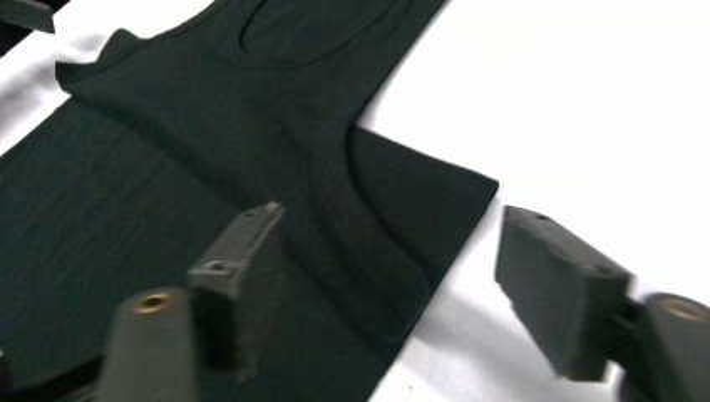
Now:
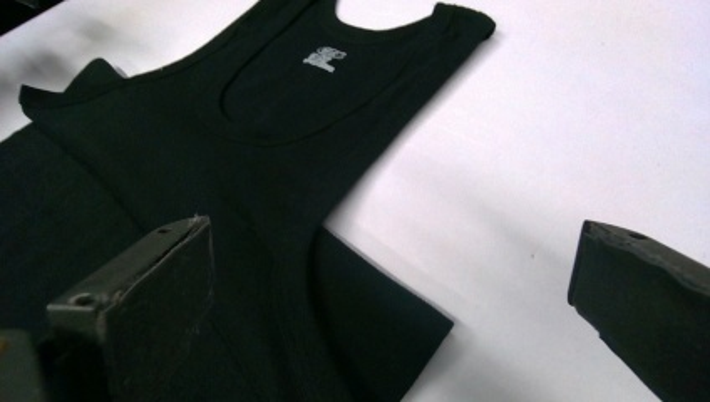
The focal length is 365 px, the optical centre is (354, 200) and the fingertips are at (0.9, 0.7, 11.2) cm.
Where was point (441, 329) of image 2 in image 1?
[487, 189]
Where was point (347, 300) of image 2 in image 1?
[388, 179]
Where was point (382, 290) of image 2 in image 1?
[422, 164]
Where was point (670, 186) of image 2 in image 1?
out of view
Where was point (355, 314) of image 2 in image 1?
[398, 189]
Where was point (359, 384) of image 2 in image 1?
[409, 249]
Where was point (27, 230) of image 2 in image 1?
[81, 184]
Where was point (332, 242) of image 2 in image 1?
[367, 134]
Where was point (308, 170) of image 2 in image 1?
[335, 79]
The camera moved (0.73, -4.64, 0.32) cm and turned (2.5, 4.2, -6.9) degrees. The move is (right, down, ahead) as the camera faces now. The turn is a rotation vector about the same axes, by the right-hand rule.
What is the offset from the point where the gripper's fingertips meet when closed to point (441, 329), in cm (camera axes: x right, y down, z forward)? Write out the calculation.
Same point in image 1: (487, 189)
Lens distortion: small
With the camera's turn undone = (487, 189) rotated by (-2.5, -4.2, 6.9) degrees = (457, 219)
Shift in y = 219 - 329 = -110 px
Pixels from centre = 219 - 200 = 19 px
Depth = (focal length × move down - pixels from centre × move ahead) / shift = (365 × (-4.64) - 19 × 0.32) / (-110) = (-1693.6 - 6.08) / (-110) = -1699.68 / (-110) = 15.5 cm
Right of the camera = (x - centre x) × depth / focal length = (441 - 354) × 15.5 / 365 = 3.7 cm
Down from the camera = (y - centre y) × depth / focal length = (329 - 200) × 15.5 / 365 = 5.5 cm
Offset = (right, down, depth) - fingertips = (3.7, 5.5, 15.5) - (0.9, 0.7, 11.2) = (2.8, 4.8, 4.3) cm
Between the fingers? no
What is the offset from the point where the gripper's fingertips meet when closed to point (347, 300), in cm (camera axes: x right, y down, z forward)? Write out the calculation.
Same point in image 1: (388, 179)
Lens distortion: small
With the camera's turn undone = (388, 179) rotated by (-2.5, -4.2, 6.9) degrees = (362, 198)
Shift in y = 198 - 300 = -102 px
Pixels from centre = 198 - 200 = -2 px
Depth = (focal length × move down - pixels from centre × move ahead) / shift = (365 × (-4.64) - (-2) × 0.32) / (-102) = (-1693.6 - (-0.64)) / (-102) = -1692.96 / (-102) = 16.6 cm
Right of the camera = (x - centre x) × depth / focal length = (347 - 354) × 16.6 / 365 = -0.3 cm
Down from the camera = (y - centre y) × depth / focal length = (300 - 200) × 16.6 / 365 = 4.5 cm
Offset = (right, down, depth) - fingertips = (-0.3, 4.5, 16.6) - (0.9, 0.7, 11.2) = (-1.2, 3.8, 5.4) cm
Between the fingers? no
